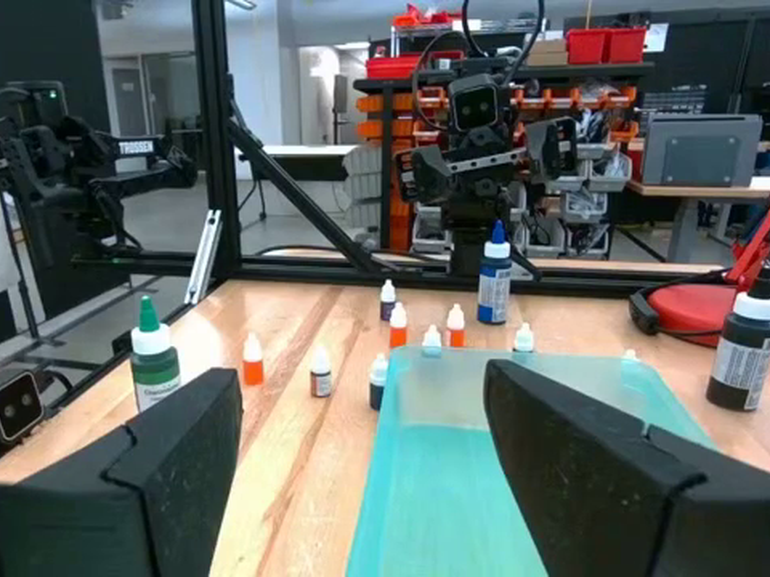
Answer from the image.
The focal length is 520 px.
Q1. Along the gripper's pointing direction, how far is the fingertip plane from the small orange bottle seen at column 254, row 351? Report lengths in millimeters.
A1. About 340 mm.

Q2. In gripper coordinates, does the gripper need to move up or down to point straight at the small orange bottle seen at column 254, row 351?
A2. It's down in the gripper's frame.

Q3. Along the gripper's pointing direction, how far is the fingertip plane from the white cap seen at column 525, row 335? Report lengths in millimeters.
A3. About 354 mm.

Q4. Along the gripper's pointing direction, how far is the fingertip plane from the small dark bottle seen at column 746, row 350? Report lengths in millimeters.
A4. About 271 mm.

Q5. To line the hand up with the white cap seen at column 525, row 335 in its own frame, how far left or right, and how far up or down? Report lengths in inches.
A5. The sideways and vertical offset from the gripper's axis to the white cap seen at column 525, row 335 is 7.5 in right and 6.2 in down.

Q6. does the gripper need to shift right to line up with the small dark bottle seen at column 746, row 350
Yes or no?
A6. yes

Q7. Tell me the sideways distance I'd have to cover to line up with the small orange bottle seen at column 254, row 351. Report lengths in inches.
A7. Estimate: 2.6 in left.

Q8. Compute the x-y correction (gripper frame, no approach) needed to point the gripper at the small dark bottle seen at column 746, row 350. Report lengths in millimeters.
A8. It's 333 mm right and 131 mm down in the gripper's frame.

